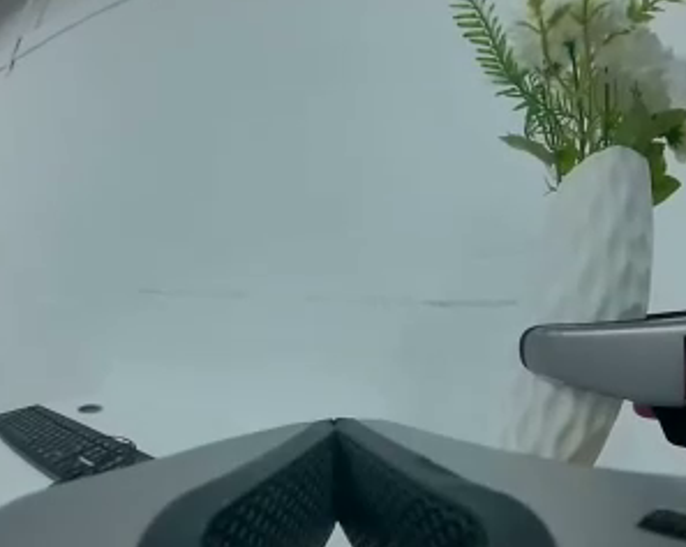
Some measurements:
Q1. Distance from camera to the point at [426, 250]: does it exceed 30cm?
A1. yes

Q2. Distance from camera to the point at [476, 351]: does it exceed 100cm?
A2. no

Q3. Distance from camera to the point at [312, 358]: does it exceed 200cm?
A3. no

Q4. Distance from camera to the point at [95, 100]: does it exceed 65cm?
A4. yes

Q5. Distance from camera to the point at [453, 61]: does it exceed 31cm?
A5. yes

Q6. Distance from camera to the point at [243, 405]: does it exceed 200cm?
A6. no

